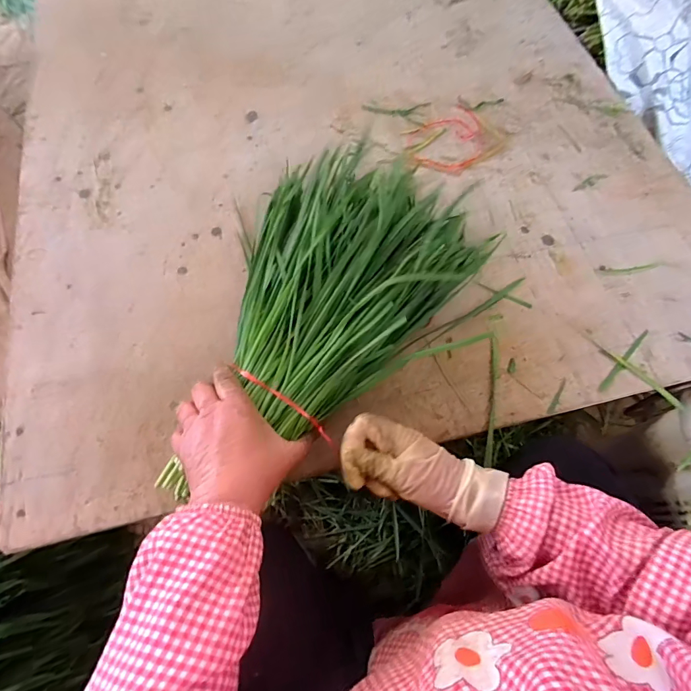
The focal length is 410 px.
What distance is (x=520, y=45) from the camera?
0.714 m

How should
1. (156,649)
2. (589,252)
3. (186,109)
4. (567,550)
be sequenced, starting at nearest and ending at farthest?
(156,649), (567,550), (589,252), (186,109)

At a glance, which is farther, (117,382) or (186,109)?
(186,109)

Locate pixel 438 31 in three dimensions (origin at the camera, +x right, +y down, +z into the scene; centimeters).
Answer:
(16.2, -54.6, 71.6)

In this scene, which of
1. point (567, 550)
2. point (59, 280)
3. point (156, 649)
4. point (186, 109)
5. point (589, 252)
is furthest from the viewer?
point (186, 109)

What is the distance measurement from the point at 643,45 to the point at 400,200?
1.747 feet

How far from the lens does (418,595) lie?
572 millimetres

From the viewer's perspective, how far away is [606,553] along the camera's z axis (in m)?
0.286

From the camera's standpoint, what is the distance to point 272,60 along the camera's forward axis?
26.18 inches

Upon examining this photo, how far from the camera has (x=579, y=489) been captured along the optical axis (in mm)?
336

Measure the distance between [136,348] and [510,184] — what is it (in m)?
0.540

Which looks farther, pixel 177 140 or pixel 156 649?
pixel 177 140

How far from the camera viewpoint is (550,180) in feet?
1.937

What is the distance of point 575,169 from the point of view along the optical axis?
23.51 inches

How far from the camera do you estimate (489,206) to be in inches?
22.58

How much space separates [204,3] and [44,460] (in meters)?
0.763

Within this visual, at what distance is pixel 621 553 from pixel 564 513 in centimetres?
4.2

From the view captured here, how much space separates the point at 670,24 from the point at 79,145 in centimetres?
89.2

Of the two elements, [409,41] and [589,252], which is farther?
[409,41]

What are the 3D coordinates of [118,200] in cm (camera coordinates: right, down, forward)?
(-29.6, -18.9, 53.6)

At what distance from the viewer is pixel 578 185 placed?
587 mm

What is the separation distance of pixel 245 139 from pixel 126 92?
0.195 metres

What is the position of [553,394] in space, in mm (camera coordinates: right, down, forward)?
(234, 55, 464)
